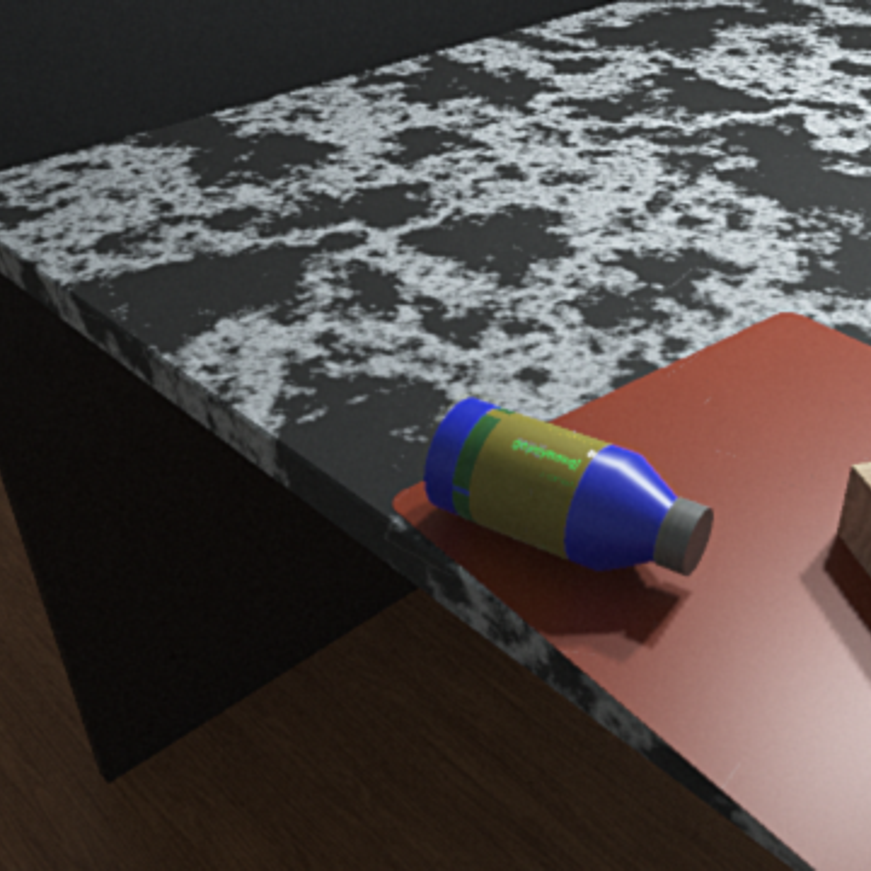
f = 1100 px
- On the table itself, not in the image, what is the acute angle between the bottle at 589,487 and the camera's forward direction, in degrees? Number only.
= 54
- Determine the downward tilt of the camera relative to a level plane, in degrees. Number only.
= 35
